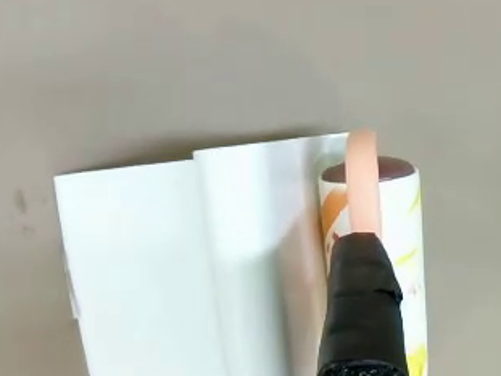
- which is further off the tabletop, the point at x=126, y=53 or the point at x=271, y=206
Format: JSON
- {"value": "point at x=271, y=206"}
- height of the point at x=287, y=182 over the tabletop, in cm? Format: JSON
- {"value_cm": 8.6}
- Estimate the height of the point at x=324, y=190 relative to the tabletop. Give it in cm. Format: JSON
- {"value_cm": 8.1}
